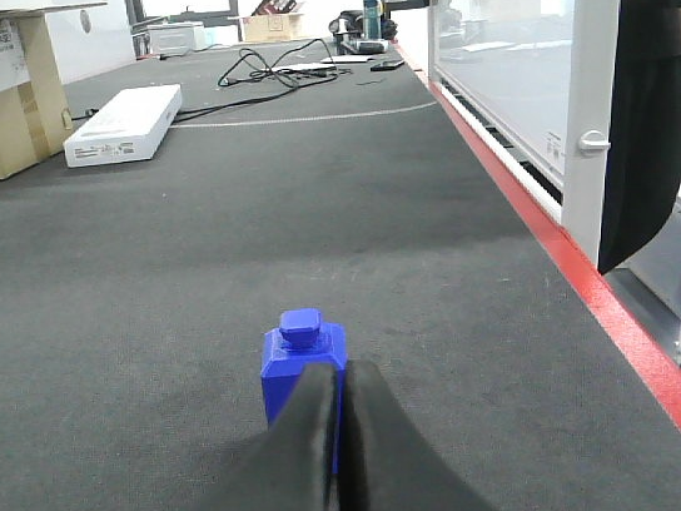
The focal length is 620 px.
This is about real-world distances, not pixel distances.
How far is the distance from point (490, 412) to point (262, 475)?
32.9cm

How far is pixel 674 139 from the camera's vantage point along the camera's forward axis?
1194 millimetres

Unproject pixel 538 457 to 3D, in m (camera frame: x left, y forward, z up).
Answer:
(-0.110, 0.348, -0.113)

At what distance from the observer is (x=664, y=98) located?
1180 mm

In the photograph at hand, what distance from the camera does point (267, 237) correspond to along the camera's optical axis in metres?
0.698

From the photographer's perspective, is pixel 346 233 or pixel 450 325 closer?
pixel 450 325

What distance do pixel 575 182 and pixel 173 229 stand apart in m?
0.457

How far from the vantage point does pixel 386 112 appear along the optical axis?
129.9 cm

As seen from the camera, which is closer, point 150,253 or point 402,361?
point 402,361

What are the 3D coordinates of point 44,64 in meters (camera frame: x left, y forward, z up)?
(0.551, 1.165, 0.356)

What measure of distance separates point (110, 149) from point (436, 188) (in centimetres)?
58.8

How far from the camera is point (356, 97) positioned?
150.8 centimetres

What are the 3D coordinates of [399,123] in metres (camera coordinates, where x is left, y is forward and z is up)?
(-0.114, 1.194, 0.255)

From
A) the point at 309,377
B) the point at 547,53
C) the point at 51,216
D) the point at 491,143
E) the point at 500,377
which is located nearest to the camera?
the point at 309,377

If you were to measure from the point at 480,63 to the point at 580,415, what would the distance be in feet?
2.917

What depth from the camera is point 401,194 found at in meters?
0.796

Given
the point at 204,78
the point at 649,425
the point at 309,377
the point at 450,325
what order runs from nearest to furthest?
the point at 309,377 → the point at 649,425 → the point at 450,325 → the point at 204,78

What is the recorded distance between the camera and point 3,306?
59.0 cm

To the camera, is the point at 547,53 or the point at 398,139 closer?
the point at 547,53

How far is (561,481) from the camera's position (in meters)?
0.331

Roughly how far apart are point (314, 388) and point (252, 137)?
112.9cm

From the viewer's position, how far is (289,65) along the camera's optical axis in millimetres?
2263

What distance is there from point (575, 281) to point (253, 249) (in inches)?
12.83
